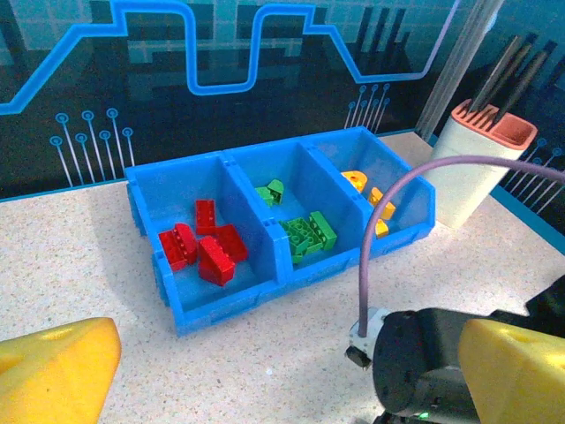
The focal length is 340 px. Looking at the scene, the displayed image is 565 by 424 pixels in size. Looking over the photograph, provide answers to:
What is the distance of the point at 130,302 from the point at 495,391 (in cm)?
48.0

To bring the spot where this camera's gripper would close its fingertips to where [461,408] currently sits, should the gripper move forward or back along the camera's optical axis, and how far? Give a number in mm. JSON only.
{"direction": "forward", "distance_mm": 93}

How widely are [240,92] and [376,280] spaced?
425 mm

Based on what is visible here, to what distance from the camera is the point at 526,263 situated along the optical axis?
652 mm

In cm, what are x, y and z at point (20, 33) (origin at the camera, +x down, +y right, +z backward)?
(-23.5, -34.4, -44.8)

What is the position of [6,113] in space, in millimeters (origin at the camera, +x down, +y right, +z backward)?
(-144, -407, -501)

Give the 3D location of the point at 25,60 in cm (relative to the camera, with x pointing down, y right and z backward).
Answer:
(-20.8, -35.5, -47.0)

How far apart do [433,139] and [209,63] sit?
0.683 metres

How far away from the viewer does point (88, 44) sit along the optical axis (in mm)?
491

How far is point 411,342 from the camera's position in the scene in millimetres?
198

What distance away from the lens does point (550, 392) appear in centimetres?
6.2

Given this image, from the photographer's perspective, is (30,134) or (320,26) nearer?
(30,134)

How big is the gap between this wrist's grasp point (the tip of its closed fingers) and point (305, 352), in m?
0.402

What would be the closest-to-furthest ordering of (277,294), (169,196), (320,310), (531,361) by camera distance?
(531,361), (277,294), (320,310), (169,196)

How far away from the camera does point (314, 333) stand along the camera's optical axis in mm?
485

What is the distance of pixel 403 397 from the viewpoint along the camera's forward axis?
191 millimetres

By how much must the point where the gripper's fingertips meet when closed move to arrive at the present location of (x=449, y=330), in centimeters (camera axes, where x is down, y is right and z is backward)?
(3.1, 9.1, -9.4)

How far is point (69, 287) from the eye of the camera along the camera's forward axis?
0.473 metres

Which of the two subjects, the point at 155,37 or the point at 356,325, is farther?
the point at 155,37

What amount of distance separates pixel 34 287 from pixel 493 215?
0.848 metres

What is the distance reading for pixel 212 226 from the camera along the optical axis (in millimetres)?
569

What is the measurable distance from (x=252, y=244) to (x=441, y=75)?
2.340 ft

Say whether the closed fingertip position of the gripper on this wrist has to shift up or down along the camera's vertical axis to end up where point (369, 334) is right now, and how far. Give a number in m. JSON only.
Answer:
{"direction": "down", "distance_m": 0.073}

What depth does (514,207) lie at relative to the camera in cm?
80.1

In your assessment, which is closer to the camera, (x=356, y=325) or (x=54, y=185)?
(x=356, y=325)

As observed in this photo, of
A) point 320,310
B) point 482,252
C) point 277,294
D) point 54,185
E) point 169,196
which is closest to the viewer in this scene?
point 277,294

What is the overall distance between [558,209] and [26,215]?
1037 mm
